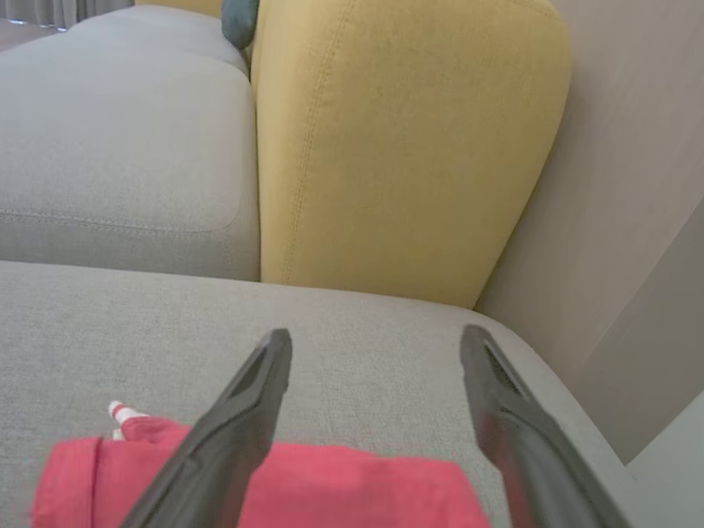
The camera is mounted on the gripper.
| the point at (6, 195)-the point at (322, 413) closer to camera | The point at (322, 413). |
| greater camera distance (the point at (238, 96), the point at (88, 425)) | The point at (238, 96). |
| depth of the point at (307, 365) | 31.3 centimeters. |
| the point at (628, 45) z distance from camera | 44.2 centimeters. |
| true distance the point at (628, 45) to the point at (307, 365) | 46.1 centimeters. |
